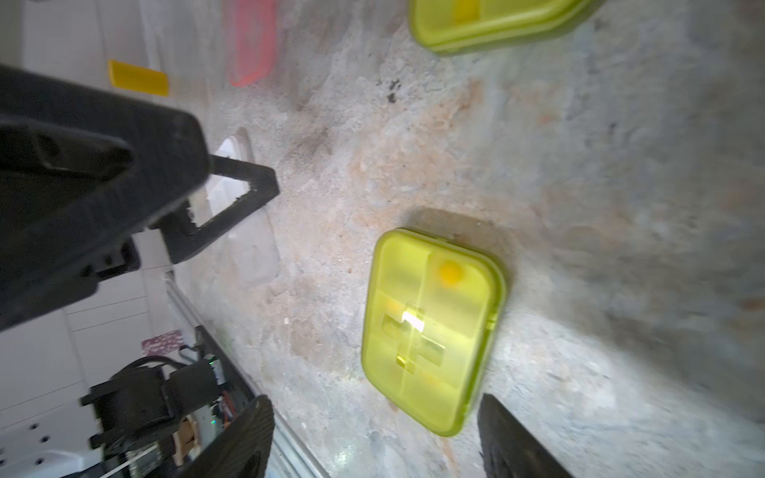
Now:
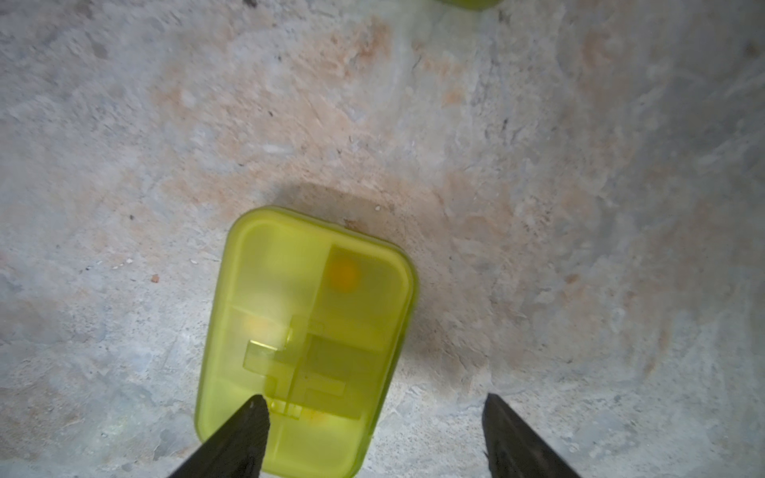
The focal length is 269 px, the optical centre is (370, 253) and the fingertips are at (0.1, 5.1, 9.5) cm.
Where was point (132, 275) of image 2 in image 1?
[340, 268]
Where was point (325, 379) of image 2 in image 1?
[431, 352]
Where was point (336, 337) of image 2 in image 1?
[435, 319]
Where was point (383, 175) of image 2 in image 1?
[482, 196]
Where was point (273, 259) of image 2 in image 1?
[401, 263]
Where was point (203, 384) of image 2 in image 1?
[365, 337]
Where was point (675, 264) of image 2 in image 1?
out of view
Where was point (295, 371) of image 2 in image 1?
[410, 339]
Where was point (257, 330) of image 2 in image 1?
[390, 307]
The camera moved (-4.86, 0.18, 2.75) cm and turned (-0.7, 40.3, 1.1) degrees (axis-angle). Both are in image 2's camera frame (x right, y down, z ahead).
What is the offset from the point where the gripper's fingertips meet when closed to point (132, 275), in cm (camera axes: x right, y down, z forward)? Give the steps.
Match in image 1: (340, 268)
Lens distortion: small
Without the rotation = (340, 268) rotated by (0.7, -40.3, -1.1) degrees = (86, 274)
Shift in x = 86 - 132 = -46 px
Pixels from centre = 86 - 370 = -284 px
Depth = (focal length * move right - pixels from centre * move ahead) / shift = (269 * (-4.86) - (-284) * 2.75) / (-46) = (-1307.34 - (-781)) / (-46) = -526.34 / (-46) = 11.4 cm
Right of the camera = (x - centre x) * depth / focal length = (132 - 370) * 11.4 / 269 = -10.1 cm
Down from the camera = (y - centre y) * depth / focal length = (275 - 253) * 11.4 / 269 = 0.9 cm
Offset = (right, down, depth) - fingertips = (-10.1, 0.9, 11.4) - (0.1, 5.1, 9.5) = (-10.2, -4.2, 1.9) cm
Between the fingers? no
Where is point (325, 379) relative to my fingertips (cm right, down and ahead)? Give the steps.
Match in image 1: (431, 352)
Lens distortion: small
Without the rotation = (431, 352) rotated by (0.7, -40.3, -1.1) degrees = (232, 358)
Shift in x = 232 - 325 = -93 px
Pixels from centre = 232 - 370 = -138 px
Depth = (focal length * move right - pixels from centre * move ahead) / shift = (269 * (-4.86) - (-138) * 2.75) / (-93) = (-1307.34 - (-379.5)) / (-93) = -927.84 / (-93) = 10.0 cm
Right of the camera: about -1.7 cm
Down from the camera: about 4.4 cm
Offset = (right, down, depth) - fingertips = (-1.7, 4.4, 10.0) - (0.1, 5.1, 9.5) = (-1.8, -0.7, 0.5) cm
Between the fingers? maybe
